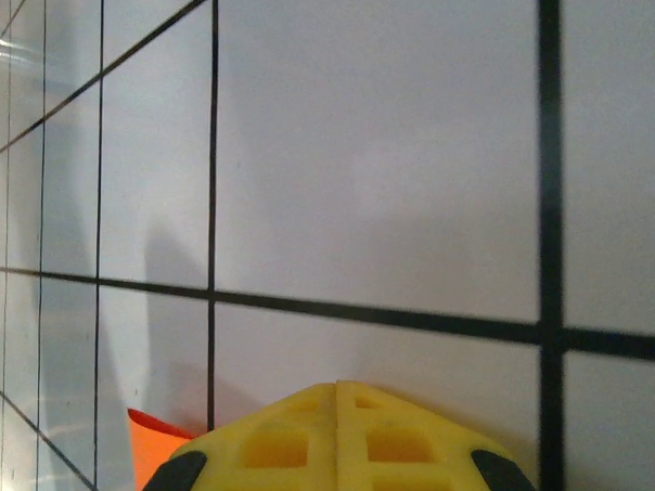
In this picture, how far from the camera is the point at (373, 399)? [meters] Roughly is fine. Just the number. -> 0.08
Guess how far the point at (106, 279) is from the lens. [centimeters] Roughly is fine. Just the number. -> 20
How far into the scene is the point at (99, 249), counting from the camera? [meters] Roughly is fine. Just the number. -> 0.20
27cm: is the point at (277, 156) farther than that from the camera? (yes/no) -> No.
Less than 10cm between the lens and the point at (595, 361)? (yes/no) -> Yes.
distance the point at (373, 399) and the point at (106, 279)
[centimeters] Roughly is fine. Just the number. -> 16
